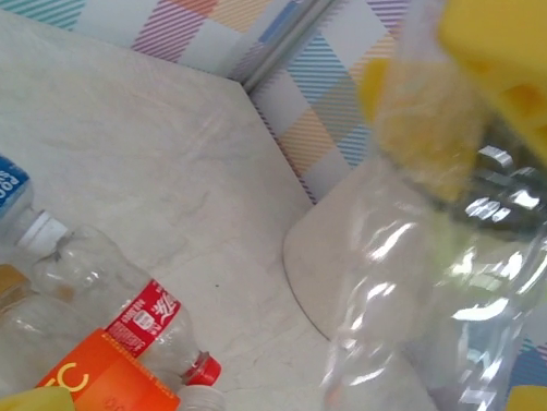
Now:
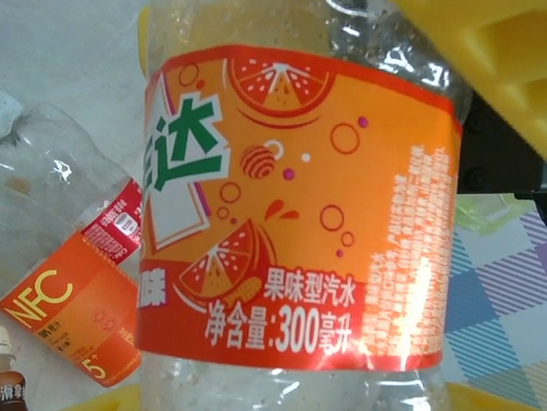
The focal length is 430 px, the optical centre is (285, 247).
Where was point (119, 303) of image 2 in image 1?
[128, 391]
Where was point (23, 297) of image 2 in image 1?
[48, 386]
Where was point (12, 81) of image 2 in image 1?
[69, 207]
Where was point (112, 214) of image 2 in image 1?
[132, 312]
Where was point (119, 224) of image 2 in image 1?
[137, 320]
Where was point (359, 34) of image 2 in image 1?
moved
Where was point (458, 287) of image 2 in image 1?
[520, 369]
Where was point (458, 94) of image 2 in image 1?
moved
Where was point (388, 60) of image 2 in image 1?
moved
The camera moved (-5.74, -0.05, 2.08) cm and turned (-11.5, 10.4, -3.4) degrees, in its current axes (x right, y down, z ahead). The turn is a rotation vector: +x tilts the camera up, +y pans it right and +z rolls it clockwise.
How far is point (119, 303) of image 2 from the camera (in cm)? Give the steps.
Match in image 1: (128, 391)
Lens distortion: small
With the camera's turn undone = (128, 391) rotated by (11.5, -10.4, 3.4) degrees = (35, 296)
Shift in x = 35 − 119 = -84 px
Pixels from centre = 35 − 285 = -250 px
Depth = (focal length × move right − pixels from centre × move ahead) / shift = (430 × (-5.74) − (-250) × 2.08) / (-84) = (-2468.2 − (-520)) / (-84) = -1948.2 / (-84) = 23.2 cm
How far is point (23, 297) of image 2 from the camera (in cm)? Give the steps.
Match in image 1: (48, 386)
Lens distortion: small
With the camera's turn undone = (48, 386) rotated by (11.5, -10.4, 3.4) degrees = (-59, 289)
Shift in x = -59 − 23 = -82 px
Pixels from centre = -59 − 285 = -344 px
Depth = (focal length × move right − pixels from centre × move ahead) / shift = (430 × (-5.74) − (-344) × 2.08) / (-82) = (-2468.2 − (-715.52)) / (-82) = -1752.68 / (-82) = 21.4 cm
